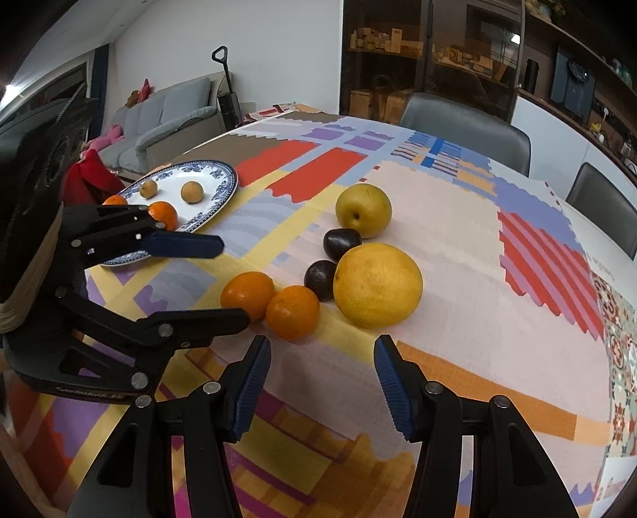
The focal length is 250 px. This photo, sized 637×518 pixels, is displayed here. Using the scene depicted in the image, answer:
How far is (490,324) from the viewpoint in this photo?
156mm

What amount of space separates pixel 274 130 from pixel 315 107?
126.7cm

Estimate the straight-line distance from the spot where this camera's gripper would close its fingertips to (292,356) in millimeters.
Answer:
27

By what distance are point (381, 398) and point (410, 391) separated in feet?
0.193

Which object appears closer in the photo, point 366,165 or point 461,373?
point 461,373

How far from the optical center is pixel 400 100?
96.0 centimetres

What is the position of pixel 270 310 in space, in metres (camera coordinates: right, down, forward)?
(-0.030, 0.020, 0.139)

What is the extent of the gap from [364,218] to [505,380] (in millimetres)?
165

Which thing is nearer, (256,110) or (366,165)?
(366,165)

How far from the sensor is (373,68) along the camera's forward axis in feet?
2.951

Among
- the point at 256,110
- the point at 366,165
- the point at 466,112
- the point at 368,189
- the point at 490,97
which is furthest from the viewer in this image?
the point at 256,110

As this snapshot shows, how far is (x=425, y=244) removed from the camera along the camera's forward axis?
0.212 metres

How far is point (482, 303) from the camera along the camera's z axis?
169 millimetres

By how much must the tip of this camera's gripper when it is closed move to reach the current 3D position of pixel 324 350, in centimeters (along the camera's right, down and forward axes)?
(0.0, 1.0, 1.7)

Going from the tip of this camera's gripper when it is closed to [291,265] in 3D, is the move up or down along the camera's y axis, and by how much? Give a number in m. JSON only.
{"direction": "up", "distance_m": 0.044}

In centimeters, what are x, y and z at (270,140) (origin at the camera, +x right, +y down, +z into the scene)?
(-9.4, -24.3, 39.3)

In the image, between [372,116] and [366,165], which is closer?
[366,165]

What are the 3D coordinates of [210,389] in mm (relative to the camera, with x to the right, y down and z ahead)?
(-39, 40, 73)

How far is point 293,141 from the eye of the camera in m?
0.386

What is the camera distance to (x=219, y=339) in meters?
0.148

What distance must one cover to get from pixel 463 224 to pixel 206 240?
0.250 m

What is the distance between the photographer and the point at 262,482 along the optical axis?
0.301ft

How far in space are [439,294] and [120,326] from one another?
0.202 meters

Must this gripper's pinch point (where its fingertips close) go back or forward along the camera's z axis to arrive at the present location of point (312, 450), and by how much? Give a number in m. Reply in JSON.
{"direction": "back", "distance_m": 0.023}

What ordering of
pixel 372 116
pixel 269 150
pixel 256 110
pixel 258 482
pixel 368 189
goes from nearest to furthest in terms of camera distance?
pixel 258 482, pixel 368 189, pixel 269 150, pixel 372 116, pixel 256 110

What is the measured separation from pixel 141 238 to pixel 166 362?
0.082 metres

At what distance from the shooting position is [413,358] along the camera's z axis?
142 mm
